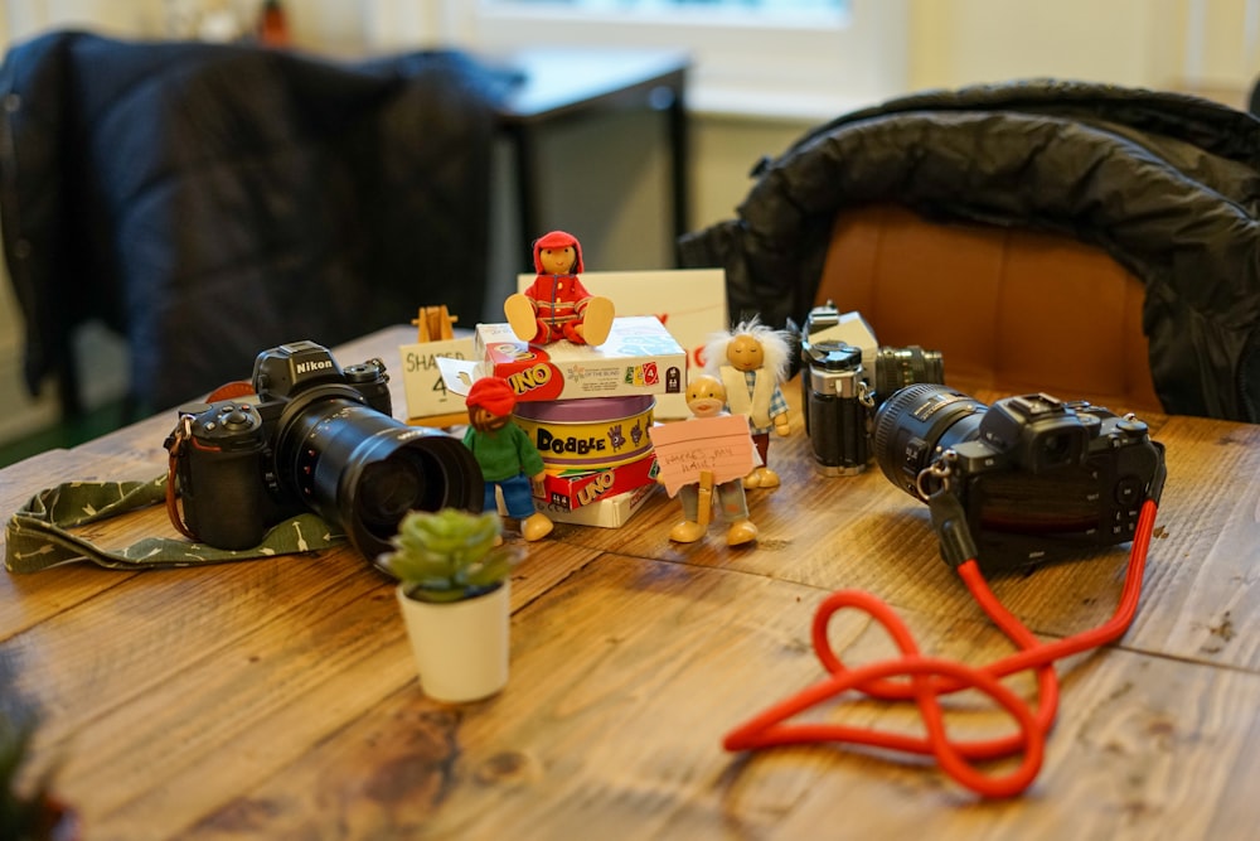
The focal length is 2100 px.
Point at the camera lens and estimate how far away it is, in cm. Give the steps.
Position in the image: (369, 467)
Opposite edges: (279, 439), (480, 502)
Span in the image = √((480 − 279)² + (502 − 439)²) = 211 px
True span ≈ 13.2 cm
Depth = focal length × true span / span in the image = 2100 × 13.2 / 211 = 131.4 cm
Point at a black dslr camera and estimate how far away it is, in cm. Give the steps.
Position in the image: (313, 455)
Opposite edges: (166, 448), (474, 460)
Span in the image = √((474 − 166)² + (460 − 448)²) = 308 px
True span ≈ 19.5 cm
Depth = focal length × true span / span in the image = 2100 × 19.5 / 308 = 133.0 cm
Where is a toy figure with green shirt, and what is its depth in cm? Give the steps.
Position in the image: (505, 455)
Opposite edges: (479, 380), (534, 539)
Span in the image = √((534 − 479)² + (539 − 380)²) = 168 px
True span ≈ 10.7 cm
Depth = focal length × true span / span in the image = 2100 × 10.7 / 168 = 133.8 cm
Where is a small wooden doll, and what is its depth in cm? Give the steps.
Position in the image: (754, 385)
Opposite edges: (742, 322), (770, 487)
Span in the image = √((770 − 742)² + (487 − 322)²) = 167 px
True span ≈ 11.3 cm
Depth = focal length × true span / span in the image = 2100 × 11.3 / 167 = 142.1 cm
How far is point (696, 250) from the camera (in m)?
1.767
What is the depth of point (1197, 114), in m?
1.606
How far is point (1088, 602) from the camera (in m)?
1.238
